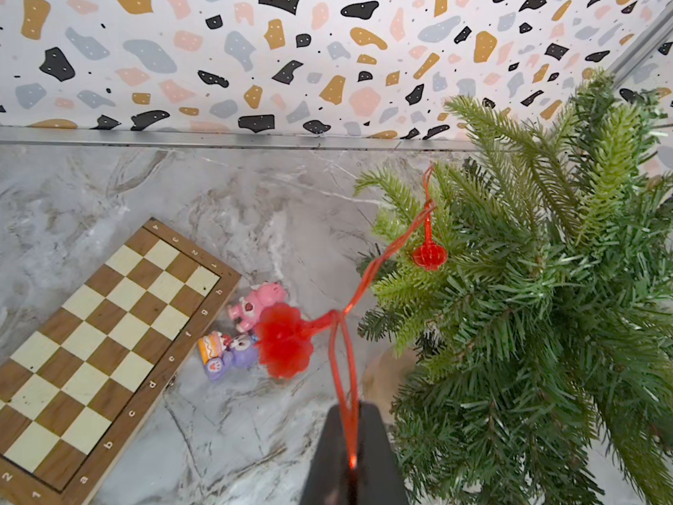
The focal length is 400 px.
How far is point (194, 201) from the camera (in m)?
0.52
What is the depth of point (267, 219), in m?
0.54
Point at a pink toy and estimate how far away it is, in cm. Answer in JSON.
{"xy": [268, 294], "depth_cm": 45.0}
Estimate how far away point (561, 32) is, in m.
0.67
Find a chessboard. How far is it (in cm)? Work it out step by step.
Location: (42, 430)
Endpoints: (37, 330), (150, 409)
Size in the image = √((150 − 37)² + (409 − 330)²) = 138 px
Physical size ≈ 12.0 cm
Distance from the camera = focal length × physical size ÷ size in the image = 400 × 12.0 ÷ 138 = 34.8 cm
